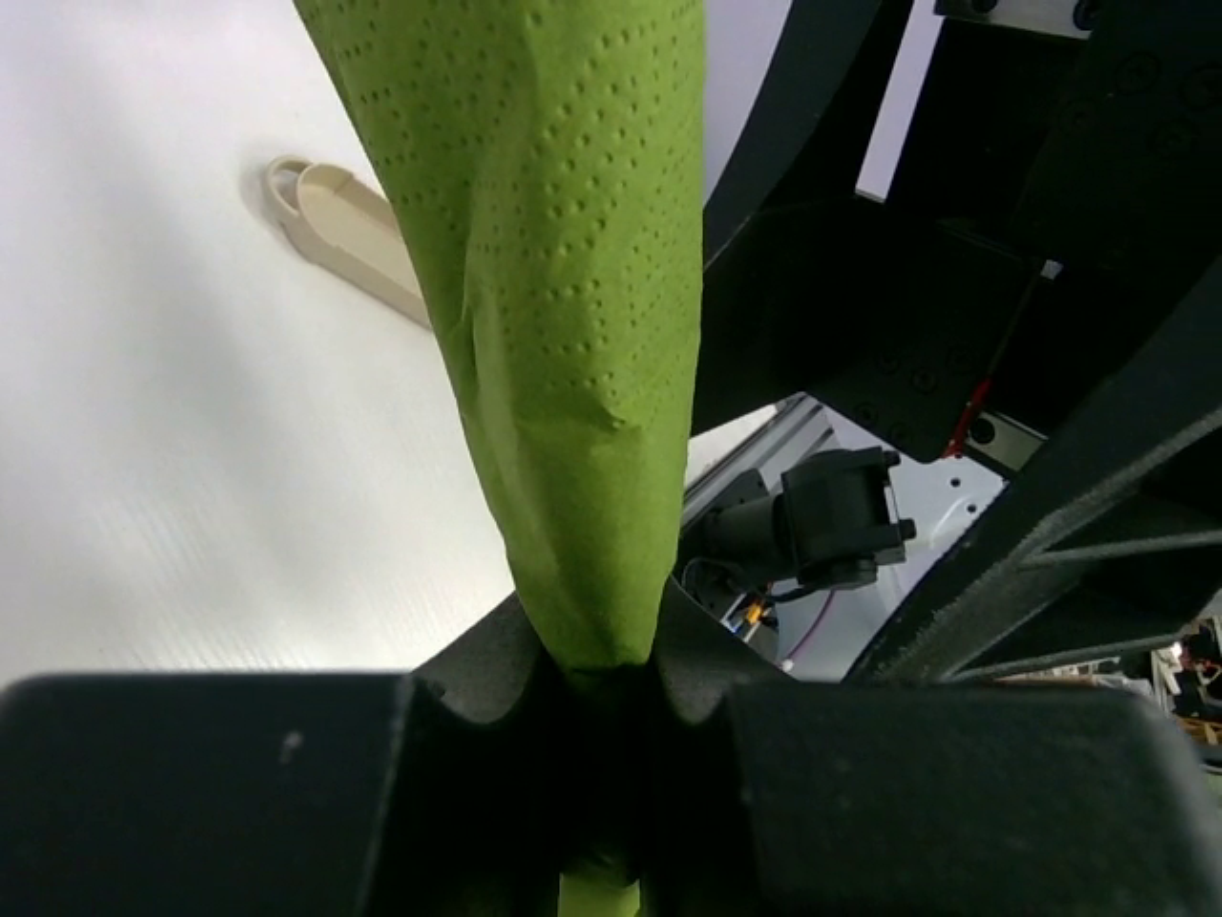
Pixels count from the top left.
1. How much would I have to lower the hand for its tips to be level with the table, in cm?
Approximately 21.1 cm
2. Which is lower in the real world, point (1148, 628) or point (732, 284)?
Point (732, 284)
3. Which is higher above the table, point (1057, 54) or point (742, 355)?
Point (1057, 54)
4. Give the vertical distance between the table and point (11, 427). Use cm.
Approximately 0.0 cm
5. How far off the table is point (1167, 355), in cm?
Approximately 30.8 cm
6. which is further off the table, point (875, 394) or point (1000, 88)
Point (1000, 88)
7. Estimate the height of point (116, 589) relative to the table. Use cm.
Approximately 0.0 cm
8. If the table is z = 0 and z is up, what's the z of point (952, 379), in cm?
Approximately 27.2 cm
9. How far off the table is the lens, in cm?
Approximately 30.7 cm
